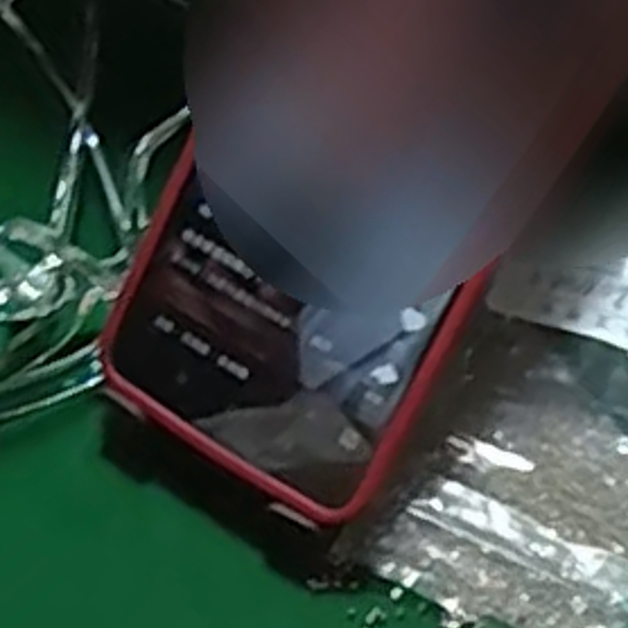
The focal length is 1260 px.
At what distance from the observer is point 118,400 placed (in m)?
0.327

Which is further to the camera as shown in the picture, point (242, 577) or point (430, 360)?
point (242, 577)

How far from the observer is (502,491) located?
315mm

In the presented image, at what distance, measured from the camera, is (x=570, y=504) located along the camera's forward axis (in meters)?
0.316

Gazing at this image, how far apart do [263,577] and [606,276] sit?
11.4 centimetres

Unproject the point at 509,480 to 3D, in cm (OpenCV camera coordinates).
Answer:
(4.9, 4.1, 31.7)

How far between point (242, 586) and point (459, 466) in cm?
6.1

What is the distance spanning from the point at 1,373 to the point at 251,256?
0.080m

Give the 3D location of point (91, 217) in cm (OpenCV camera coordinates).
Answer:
(-6.5, -2.8, 36.9)

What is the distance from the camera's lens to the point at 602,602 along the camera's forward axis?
30.5cm

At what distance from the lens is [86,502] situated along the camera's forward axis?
1.103 feet

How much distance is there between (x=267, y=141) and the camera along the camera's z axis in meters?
0.302

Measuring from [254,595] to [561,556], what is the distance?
0.076 meters

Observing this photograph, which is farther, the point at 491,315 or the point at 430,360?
the point at 491,315

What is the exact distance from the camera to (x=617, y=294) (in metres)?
0.316

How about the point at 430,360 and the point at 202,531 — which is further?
the point at 202,531

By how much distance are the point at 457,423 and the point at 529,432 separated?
0.018 meters

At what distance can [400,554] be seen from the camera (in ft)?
1.037

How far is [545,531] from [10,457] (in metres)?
0.140

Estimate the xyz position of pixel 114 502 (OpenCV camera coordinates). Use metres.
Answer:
(-0.051, 0.048, 0.334)

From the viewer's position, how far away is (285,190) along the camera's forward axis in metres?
0.301
